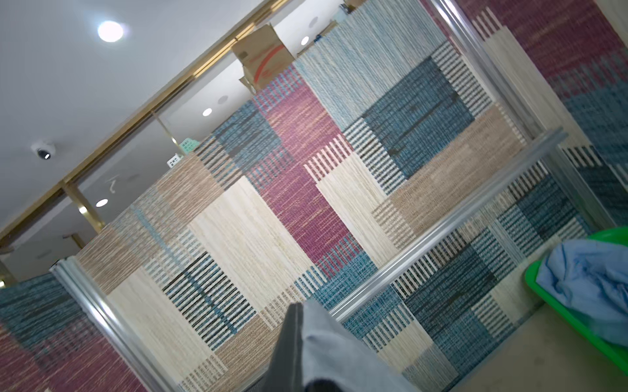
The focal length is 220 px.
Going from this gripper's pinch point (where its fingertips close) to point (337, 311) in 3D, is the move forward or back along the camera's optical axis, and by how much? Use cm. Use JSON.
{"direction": "forward", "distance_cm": 47.4}

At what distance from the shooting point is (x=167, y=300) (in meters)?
0.595

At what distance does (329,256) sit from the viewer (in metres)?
0.615

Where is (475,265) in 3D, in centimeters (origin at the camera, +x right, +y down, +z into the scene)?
(51.2, 20.8, 64.1)

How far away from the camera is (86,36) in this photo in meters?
1.268

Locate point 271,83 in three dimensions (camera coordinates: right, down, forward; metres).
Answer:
(-0.079, -0.264, 0.582)

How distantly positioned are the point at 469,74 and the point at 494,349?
2.422ft

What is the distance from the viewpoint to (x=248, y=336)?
0.609 meters

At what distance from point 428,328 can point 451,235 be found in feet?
0.856

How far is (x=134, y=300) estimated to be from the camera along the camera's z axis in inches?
23.36

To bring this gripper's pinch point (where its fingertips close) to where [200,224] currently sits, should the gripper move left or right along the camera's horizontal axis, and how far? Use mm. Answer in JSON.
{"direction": "left", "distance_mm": 267}

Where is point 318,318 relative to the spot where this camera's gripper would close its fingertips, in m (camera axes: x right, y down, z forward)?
(0.009, 0.002, 0.003)

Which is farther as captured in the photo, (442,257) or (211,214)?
(442,257)

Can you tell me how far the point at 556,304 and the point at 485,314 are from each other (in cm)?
16.3

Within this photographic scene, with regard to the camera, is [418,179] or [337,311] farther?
[418,179]

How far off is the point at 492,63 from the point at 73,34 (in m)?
1.966

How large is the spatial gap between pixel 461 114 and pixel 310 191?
47.7cm

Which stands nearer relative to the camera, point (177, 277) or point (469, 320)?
point (177, 277)

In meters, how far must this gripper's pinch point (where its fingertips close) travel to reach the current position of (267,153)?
0.522

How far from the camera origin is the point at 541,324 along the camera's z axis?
58.9cm

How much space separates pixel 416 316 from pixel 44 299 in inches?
37.29

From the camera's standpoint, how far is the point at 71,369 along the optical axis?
47.1 cm

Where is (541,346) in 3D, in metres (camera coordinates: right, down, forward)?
(0.607, 0.371, 0.554)

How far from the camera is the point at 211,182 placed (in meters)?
0.583

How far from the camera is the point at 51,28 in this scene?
1.150 m
